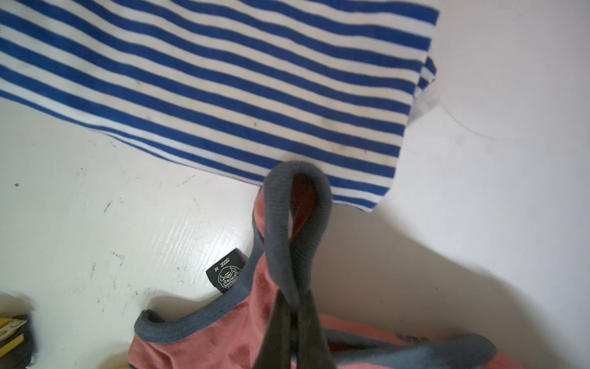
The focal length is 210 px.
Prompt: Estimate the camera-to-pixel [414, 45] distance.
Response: about 9.8 centimeters

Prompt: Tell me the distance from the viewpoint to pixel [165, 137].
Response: about 9.2 centimeters

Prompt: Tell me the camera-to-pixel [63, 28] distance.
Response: about 8.7 centimeters

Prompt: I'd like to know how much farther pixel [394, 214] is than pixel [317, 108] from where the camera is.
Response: about 8.4 centimeters

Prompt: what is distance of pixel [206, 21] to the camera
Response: about 9.5 centimeters

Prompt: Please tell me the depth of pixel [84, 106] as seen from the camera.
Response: about 9.0 centimeters

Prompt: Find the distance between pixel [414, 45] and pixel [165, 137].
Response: about 12.2 centimeters

